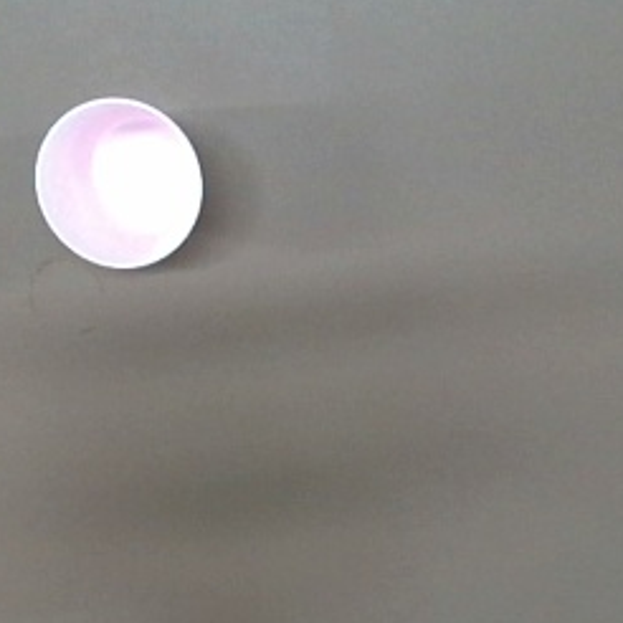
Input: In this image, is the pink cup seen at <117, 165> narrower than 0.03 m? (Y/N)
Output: N.
